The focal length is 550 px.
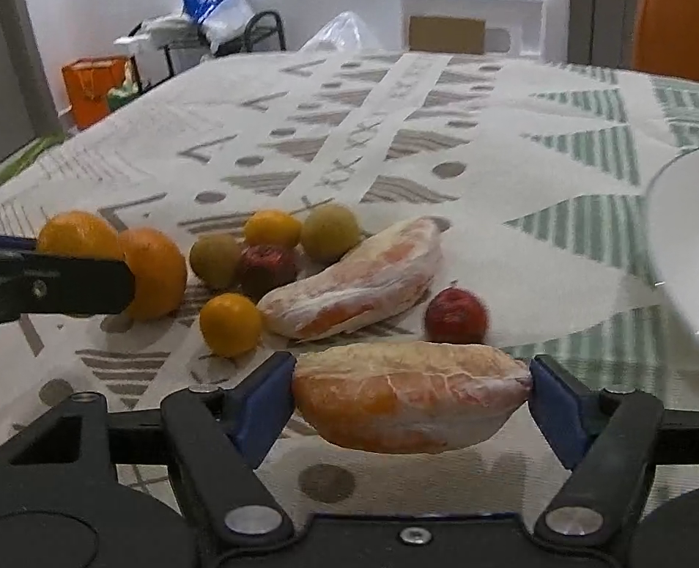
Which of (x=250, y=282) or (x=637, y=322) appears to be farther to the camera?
(x=250, y=282)

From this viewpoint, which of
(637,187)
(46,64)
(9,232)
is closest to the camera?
(637,187)

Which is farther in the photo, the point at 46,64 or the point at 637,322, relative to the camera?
the point at 46,64

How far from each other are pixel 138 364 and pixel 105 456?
15.6 centimetres

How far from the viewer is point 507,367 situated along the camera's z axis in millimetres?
132

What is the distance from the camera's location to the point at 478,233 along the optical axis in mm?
254

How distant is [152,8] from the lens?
1980 millimetres

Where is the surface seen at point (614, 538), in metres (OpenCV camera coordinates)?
(0.029, 0.030, 0.053)

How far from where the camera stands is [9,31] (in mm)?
2114

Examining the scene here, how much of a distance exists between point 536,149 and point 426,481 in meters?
0.210

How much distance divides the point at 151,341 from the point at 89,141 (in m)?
0.271

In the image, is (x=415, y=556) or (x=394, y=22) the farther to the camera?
(x=394, y=22)

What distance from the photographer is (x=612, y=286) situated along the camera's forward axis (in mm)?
211

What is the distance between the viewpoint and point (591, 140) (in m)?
0.306

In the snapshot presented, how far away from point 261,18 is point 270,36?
0.330 ft

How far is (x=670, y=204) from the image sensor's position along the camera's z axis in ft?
0.666

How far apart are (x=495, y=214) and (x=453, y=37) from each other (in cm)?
148.6

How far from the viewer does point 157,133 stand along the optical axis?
0.408 meters

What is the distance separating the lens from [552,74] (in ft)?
1.330

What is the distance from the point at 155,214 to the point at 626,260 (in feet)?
0.813

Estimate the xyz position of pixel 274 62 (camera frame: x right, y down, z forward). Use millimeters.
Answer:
(-79, -217, 509)

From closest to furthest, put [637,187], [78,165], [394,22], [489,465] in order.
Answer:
[489,465] < [637,187] < [78,165] < [394,22]

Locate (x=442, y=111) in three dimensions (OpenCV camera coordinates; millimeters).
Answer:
(62, -117, 357)
